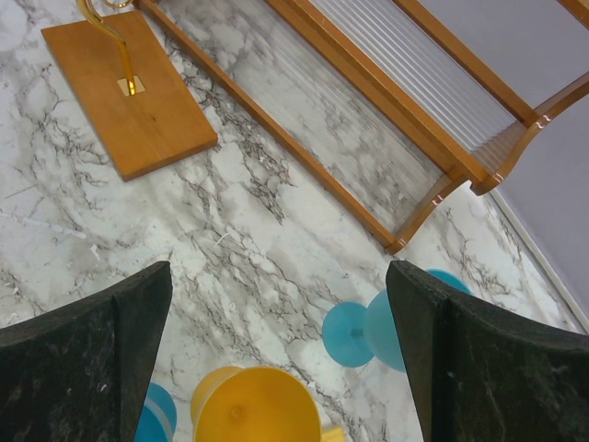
point (382,281) camera range	18.4 inches
depth at point (139,379)	4.6 inches
point (40,218) / point (83,178) distance	2.4 inches
